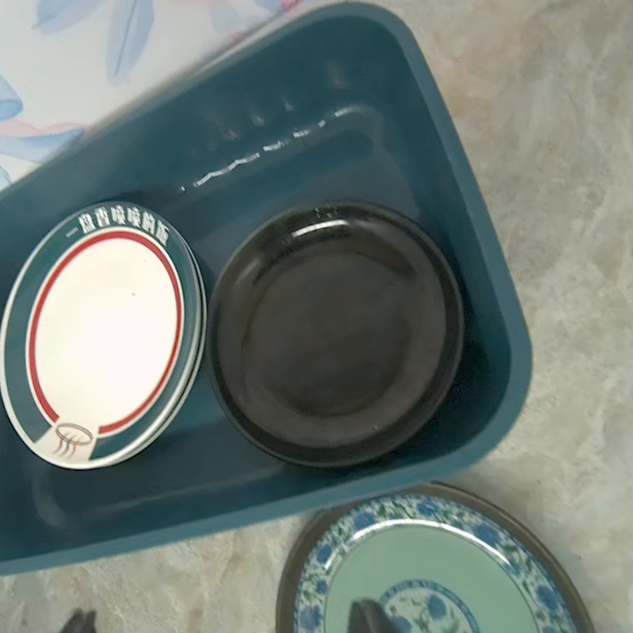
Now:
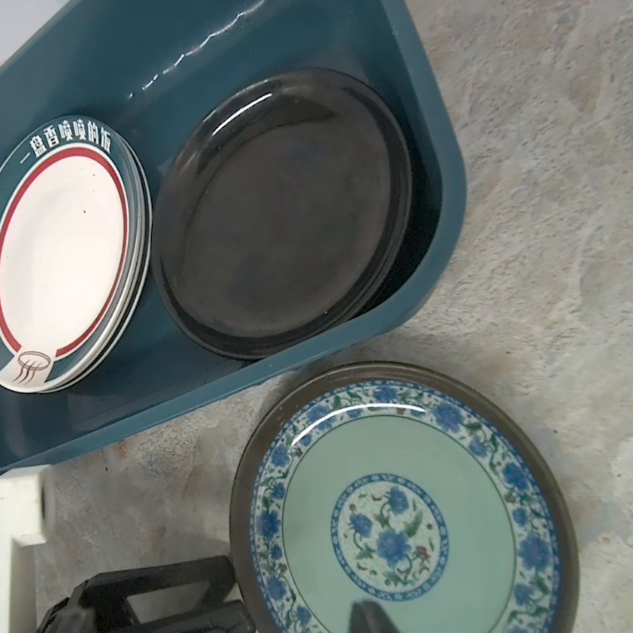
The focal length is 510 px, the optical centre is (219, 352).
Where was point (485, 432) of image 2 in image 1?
[521, 555]
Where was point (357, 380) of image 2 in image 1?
[403, 492]
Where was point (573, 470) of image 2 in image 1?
[595, 595]
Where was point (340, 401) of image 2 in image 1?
[385, 509]
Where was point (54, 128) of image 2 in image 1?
[106, 211]
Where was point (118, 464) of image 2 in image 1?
hidden
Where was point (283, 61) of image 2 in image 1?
[336, 183]
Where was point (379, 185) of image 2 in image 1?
[432, 321]
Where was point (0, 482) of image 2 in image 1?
moved
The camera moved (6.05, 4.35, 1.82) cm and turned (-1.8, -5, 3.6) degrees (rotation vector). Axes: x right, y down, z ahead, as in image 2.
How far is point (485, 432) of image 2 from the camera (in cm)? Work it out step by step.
In image 1: (521, 555)
Lens distortion: small, but non-square pixels can throw off triangulation
Estimated depth ~ 22.7 cm
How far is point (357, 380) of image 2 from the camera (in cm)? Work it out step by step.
In image 1: (403, 492)
Lens distortion: small, but non-square pixels can throw off triangulation
Estimated depth ~ 25.7 cm
